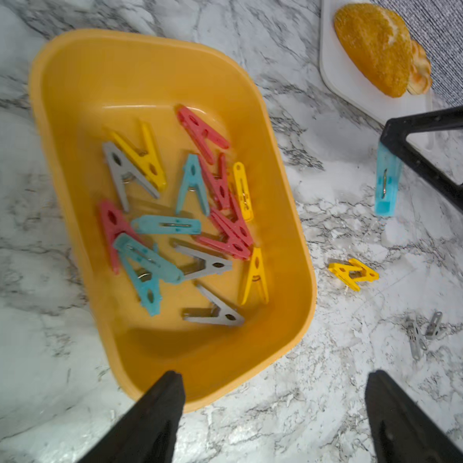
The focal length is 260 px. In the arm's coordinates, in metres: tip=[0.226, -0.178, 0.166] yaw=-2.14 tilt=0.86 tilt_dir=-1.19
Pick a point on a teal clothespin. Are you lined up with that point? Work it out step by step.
Teal clothespin: pixel (387, 184)
Spot straight below the gripper: (169, 330)
Error right in the image ≈ 0.128 m
Error up in the image ≈ 0.107 m
Image right, in the arm's axes = (cos(yaw), sin(yaw)) = (cos(-2.14), sin(-2.14)) = (-0.539, -0.842)
Image up, in the arm's axes = (-sin(yaw), cos(yaw)) = (0.842, -0.539)
Move = error right * image right + error up * image up = 0.128 * (-0.539, -0.842) + 0.107 * (0.842, -0.539) = (0.021, -0.165) m
Target = tip + move = (0.226, -0.178) + (0.021, -0.165) = (0.247, -0.343) m
Distance to move = sqrt(0.021^2 + (-0.165)^2) = 0.166 m
Lined up (within 0.02 m)? 0.166 >= 0.02, so no
